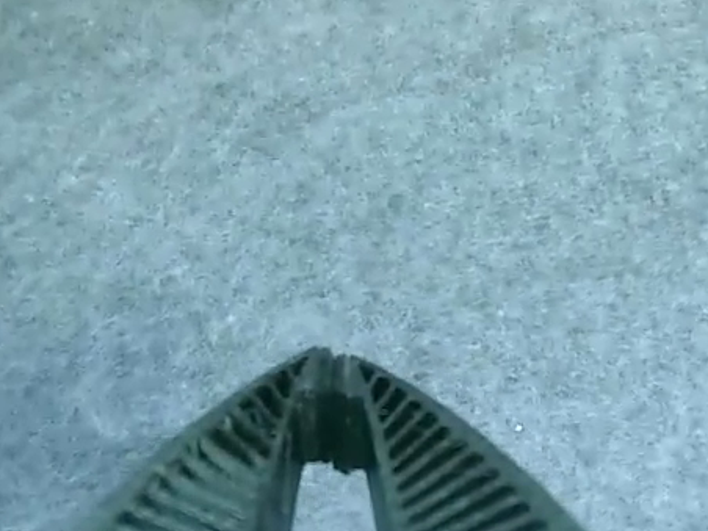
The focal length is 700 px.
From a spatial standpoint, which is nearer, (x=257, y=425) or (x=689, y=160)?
(x=257, y=425)

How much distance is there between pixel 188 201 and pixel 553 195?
11.9 cm

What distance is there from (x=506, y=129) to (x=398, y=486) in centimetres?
16.4

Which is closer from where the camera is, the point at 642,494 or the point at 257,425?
the point at 257,425

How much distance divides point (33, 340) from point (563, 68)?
19.2cm

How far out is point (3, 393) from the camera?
21.7 centimetres

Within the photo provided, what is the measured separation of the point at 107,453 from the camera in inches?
8.38

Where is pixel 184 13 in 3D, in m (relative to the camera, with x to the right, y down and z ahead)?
(-0.059, -0.088, 0.246)

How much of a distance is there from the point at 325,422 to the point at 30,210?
0.509ft

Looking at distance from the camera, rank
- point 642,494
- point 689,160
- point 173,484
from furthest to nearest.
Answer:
point 689,160 > point 642,494 > point 173,484

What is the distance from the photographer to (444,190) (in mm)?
228

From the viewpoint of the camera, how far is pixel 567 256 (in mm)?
224

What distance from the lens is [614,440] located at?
21.0 centimetres

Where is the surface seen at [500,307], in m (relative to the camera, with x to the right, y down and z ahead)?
(0.046, 0.013, 0.220)

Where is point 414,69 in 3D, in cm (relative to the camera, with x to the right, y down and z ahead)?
(2.1, -6.7, 23.9)

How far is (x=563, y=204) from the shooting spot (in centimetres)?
22.7

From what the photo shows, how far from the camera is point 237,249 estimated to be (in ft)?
0.74

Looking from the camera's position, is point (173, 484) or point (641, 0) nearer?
point (173, 484)

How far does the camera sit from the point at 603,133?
233mm

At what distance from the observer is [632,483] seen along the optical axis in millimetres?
208

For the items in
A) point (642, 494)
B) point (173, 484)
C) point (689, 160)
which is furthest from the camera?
point (689, 160)

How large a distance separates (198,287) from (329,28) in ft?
0.33

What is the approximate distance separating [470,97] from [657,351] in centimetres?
10.1
